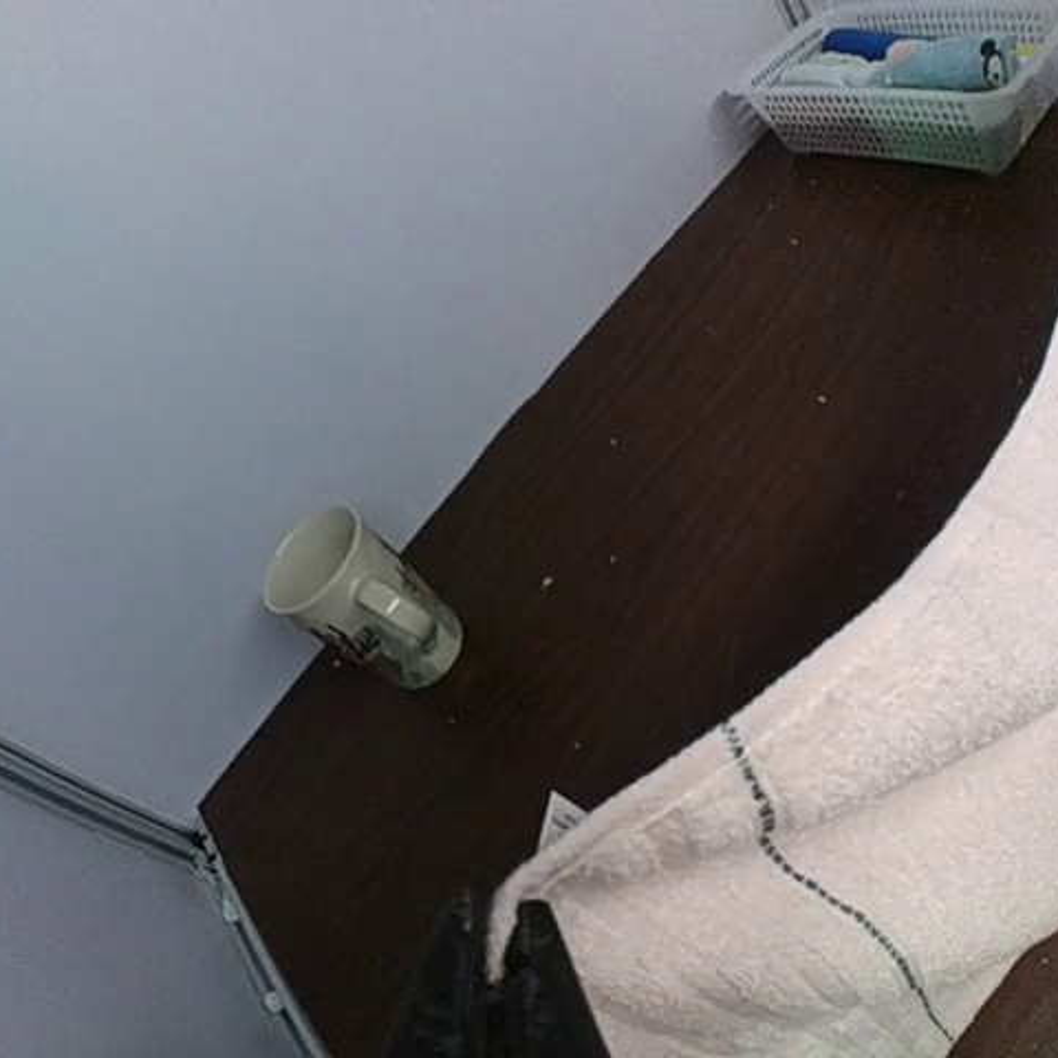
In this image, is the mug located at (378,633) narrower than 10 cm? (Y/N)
Y
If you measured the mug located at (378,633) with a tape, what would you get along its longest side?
That's around 15.7 cm.
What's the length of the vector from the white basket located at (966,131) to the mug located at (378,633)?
Estimated: 66.1 cm.
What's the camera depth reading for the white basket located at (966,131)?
Estimated at 49.2 cm.
